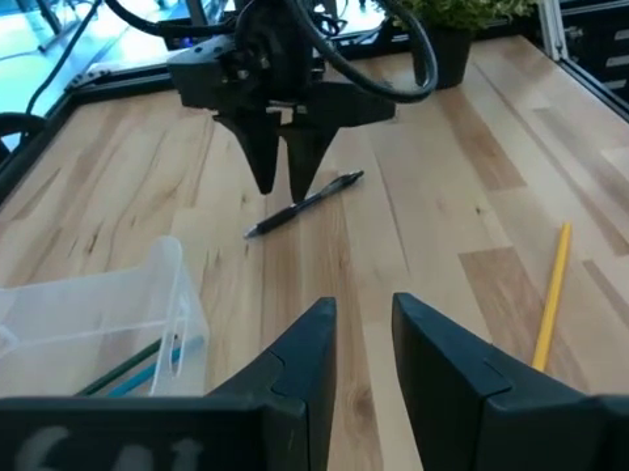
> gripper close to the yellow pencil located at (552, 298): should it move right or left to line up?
Right.
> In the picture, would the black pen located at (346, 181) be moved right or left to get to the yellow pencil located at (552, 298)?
Right.
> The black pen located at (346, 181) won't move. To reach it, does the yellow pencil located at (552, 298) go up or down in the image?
Up.
